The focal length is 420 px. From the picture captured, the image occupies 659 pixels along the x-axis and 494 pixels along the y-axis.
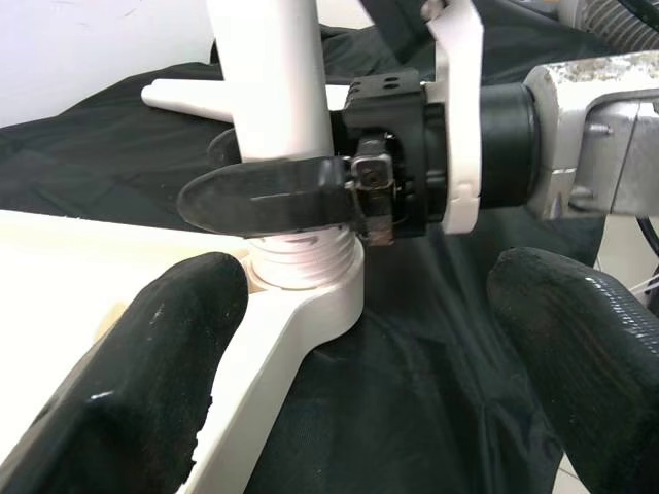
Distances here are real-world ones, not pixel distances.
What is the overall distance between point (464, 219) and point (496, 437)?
0.08 metres

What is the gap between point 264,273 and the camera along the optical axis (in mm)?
182

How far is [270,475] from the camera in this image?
0.15 metres

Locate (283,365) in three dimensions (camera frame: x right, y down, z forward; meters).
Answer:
(-0.020, 0.050, 0.170)

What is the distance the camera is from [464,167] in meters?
0.14

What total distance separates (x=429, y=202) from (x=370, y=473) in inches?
3.95

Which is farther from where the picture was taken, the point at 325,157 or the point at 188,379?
the point at 325,157

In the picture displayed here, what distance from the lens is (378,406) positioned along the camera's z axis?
17.3 centimetres

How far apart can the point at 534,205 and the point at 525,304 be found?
7.9cm

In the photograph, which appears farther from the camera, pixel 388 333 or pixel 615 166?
pixel 388 333

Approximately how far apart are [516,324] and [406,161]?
71 millimetres

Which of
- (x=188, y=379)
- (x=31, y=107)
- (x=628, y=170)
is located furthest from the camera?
(x=31, y=107)

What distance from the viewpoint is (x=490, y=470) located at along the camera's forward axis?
0.15 metres

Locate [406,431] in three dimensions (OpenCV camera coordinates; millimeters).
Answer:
(28, 74, 163)

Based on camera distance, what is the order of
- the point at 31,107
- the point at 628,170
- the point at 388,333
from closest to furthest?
the point at 628,170, the point at 388,333, the point at 31,107

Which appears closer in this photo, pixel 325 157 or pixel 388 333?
pixel 325 157

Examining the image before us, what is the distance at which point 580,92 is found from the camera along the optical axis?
0.424 ft

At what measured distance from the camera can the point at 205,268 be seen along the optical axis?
3.36 inches

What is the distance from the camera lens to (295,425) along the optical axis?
0.553 ft

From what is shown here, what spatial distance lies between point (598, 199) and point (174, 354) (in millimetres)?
141

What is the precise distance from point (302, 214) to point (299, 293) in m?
0.05

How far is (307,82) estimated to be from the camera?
148 millimetres

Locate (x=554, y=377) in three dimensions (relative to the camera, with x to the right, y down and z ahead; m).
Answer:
(0.039, 0.024, 0.074)
